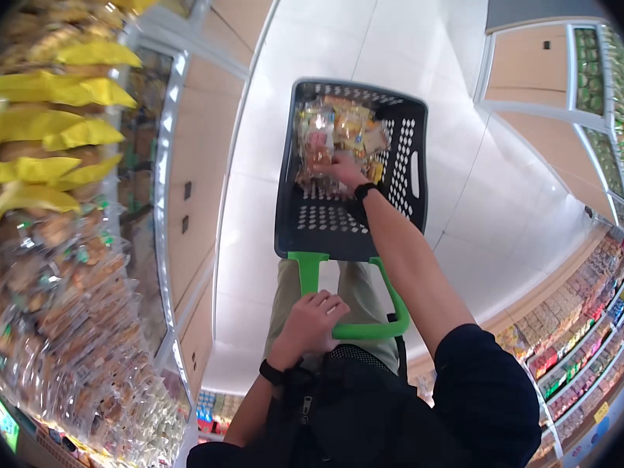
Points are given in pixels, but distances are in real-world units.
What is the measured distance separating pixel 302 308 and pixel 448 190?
110.5 centimetres

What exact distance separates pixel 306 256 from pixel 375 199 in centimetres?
21.9

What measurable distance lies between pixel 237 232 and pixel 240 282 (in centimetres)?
36.5

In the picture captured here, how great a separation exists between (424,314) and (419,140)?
509 millimetres

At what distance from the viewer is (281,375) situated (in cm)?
37.0

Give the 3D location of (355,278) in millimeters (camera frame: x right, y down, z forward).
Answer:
(128, 132, 697)

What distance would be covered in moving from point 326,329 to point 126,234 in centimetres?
43.8

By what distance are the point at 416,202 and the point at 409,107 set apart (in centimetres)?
30.2

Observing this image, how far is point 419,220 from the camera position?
601 millimetres

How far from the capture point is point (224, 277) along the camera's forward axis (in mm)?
1392

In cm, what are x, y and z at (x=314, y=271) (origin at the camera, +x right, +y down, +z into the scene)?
(0.6, 8.7, 54.8)

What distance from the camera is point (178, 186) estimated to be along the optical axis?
1.821 ft

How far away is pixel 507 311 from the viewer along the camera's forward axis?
1.421 meters

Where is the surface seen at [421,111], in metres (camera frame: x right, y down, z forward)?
(0.305, -0.341, 0.555)

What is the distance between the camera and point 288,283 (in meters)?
0.725

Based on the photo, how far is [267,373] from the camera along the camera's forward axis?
14.88 inches

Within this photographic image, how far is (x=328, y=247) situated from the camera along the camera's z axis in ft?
2.468

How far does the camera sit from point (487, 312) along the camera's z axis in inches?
62.00
